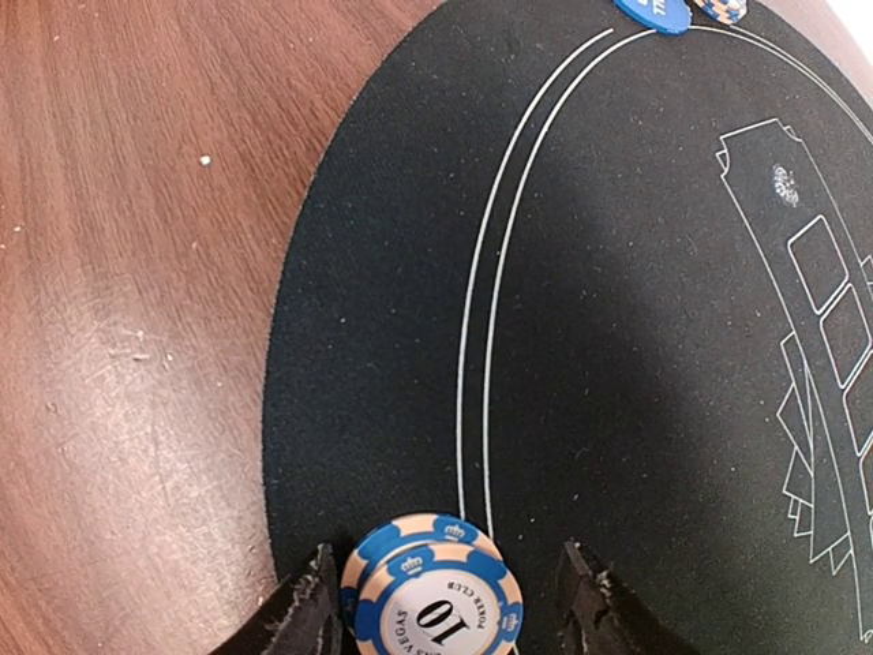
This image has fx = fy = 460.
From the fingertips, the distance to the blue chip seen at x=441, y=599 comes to 0.4 in.
